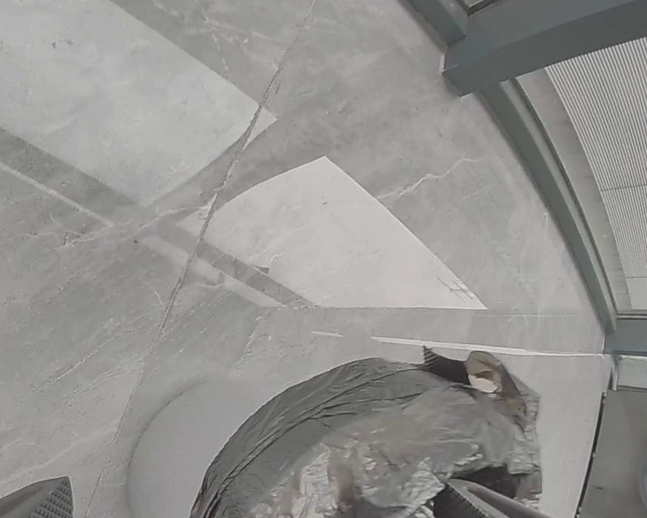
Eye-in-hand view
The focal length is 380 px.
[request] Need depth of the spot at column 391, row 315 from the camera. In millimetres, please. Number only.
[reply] 499
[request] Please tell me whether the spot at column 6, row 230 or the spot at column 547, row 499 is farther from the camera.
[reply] spot at column 547, row 499
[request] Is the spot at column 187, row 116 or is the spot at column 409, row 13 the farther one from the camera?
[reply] spot at column 409, row 13
